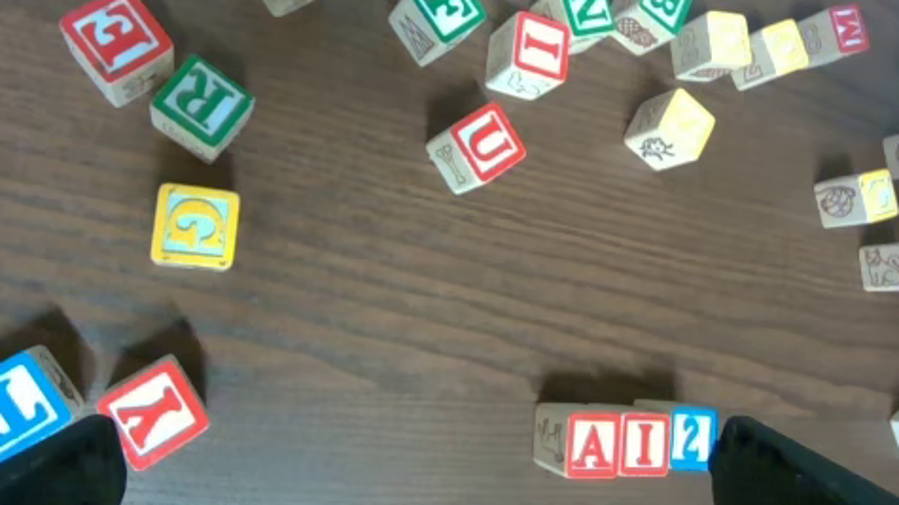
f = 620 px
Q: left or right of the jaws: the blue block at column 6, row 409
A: left
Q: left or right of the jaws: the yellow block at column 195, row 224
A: left
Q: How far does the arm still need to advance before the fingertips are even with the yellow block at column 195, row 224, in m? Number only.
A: 0.143
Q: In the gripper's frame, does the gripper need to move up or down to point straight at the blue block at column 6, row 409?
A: down
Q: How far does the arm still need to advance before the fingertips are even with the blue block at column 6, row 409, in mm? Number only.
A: 90
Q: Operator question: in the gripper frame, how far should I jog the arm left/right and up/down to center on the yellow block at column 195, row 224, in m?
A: 0.083 left; 0.027 down
